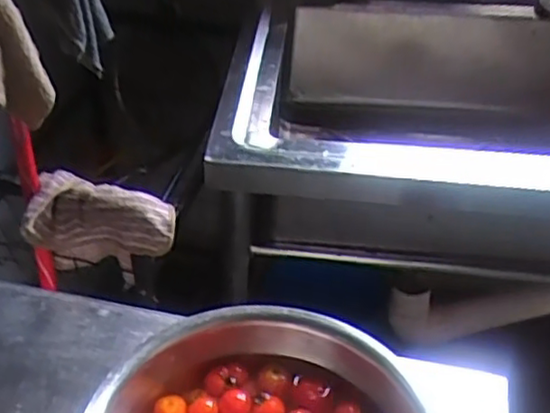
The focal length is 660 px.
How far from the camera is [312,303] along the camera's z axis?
4.332 feet

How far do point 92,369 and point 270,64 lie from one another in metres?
0.60

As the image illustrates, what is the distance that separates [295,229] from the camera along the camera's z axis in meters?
1.02

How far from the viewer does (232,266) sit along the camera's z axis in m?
1.03

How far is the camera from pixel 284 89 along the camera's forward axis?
126.7cm

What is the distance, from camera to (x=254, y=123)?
2.965ft

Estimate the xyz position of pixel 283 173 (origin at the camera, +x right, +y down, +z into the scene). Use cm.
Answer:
(0.9, -3.9, 82.8)

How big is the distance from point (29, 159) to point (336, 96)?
70.0 cm

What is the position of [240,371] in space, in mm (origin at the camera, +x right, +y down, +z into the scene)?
(-28, 137, 534)

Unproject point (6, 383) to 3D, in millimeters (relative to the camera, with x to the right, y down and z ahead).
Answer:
(-243, 160, 569)

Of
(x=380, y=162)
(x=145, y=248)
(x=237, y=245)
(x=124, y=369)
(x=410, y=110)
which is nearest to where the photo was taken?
(x=124, y=369)

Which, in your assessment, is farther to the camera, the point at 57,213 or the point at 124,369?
the point at 57,213

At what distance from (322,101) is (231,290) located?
1.508ft

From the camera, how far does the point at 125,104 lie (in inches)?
50.39

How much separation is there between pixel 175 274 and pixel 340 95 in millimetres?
510

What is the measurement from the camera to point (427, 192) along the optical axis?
842 millimetres

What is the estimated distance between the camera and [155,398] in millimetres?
512

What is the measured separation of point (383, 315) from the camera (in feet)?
4.62

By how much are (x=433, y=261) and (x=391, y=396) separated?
0.55 meters

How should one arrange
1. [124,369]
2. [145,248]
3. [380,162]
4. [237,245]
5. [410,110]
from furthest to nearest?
1. [410,110]
2. [237,245]
3. [380,162]
4. [145,248]
5. [124,369]

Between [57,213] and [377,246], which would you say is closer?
[57,213]

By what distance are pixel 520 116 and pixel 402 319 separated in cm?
47.5

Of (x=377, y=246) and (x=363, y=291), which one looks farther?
(x=363, y=291)
